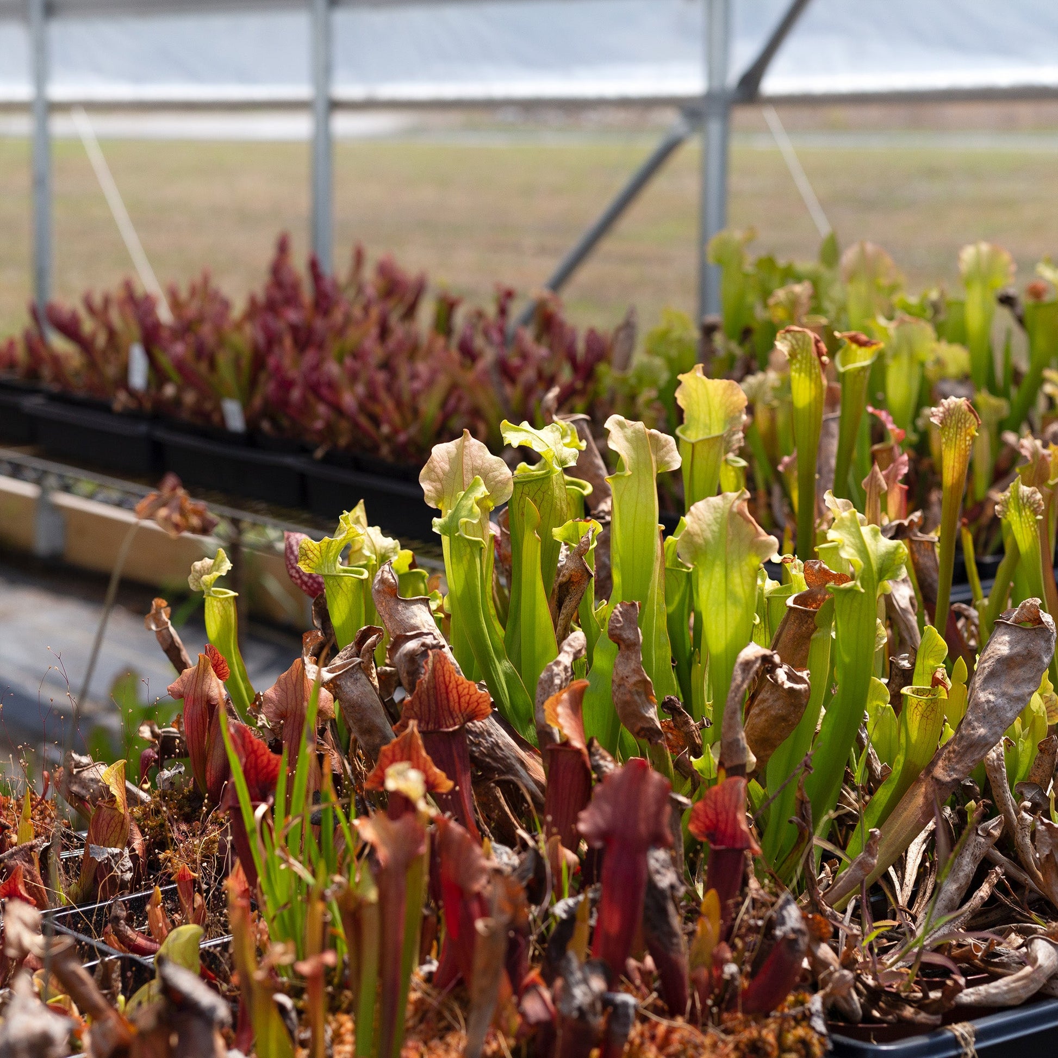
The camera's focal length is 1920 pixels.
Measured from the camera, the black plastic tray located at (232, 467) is 3.44 meters away.
